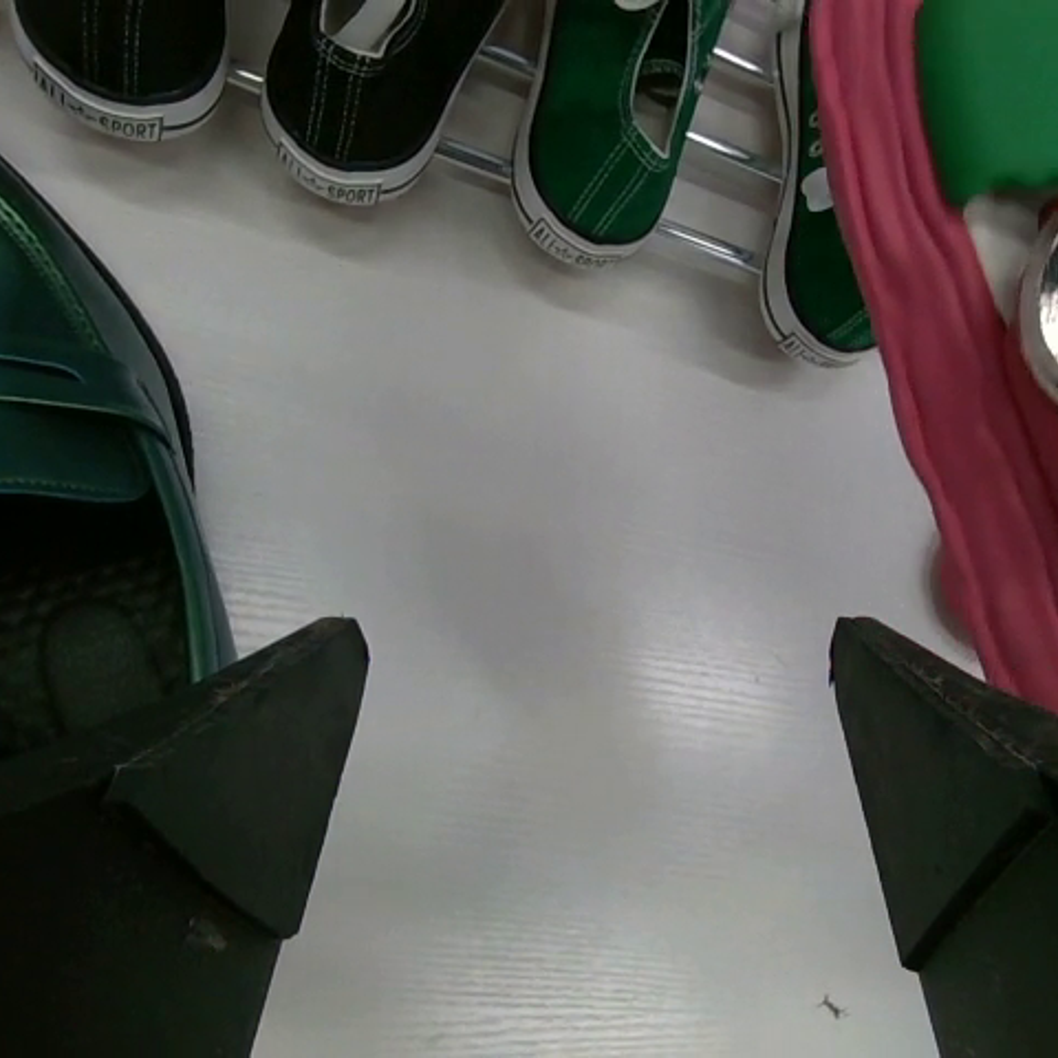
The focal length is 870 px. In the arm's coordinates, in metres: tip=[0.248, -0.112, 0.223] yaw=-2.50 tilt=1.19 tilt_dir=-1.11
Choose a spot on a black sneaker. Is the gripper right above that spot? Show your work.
Black sneaker: pixel (135, 67)
Going straight down, the gripper lands at: (392, 714)
Offset right in the image ≈ -0.108 m
Offset up in the image ≈ 0.198 m
Image right, in the arm's axes = (cos(yaw), sin(yaw)) = (cos(-2.50), sin(-2.50)) = (-0.801, -0.598)
Image up, in the arm's axes = (-sin(yaw), cos(yaw)) = (0.598, -0.801)
Move = offset right * image right + offset up * image up = -0.108 * (-0.801, -0.598) + 0.198 * (0.598, -0.801) = (0.205, -0.094) m
Target = tip + move = (0.248, -0.112) + (0.205, -0.094) = (0.453, -0.206) m
Distance to move = sqrt(0.205^2 + (-0.094)^2) = 0.226 m
Lined up (within 0.02 m)? 0.226 >= 0.02, so no
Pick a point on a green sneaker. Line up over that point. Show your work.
Green sneaker: pixel (616, 89)
Going straight down, the gripper lands at: (392, 714)
Offset right in the image ≈ 0.056 m
Offset up in the image ≈ 0.238 m
Image right, in the arm's axes = (cos(yaw), sin(yaw)) = (cos(-2.50), sin(-2.50)) = (-0.801, -0.598)
Image up, in the arm's axes = (-sin(yaw), cos(yaw)) = (0.598, -0.801)
Move = offset right * image right + offset up * image up = 0.056 * (-0.801, -0.598) + 0.238 * (0.598, -0.801) = (0.097, -0.224) m
Target = tip + move = (0.248, -0.112) + (0.097, -0.224) = (0.345, -0.336) m
Distance to move = sqrt(0.097^2 + (-0.224)^2) = 0.244 m
Already lined up (within 0.02 m)? 0.244 >= 0.02, so no
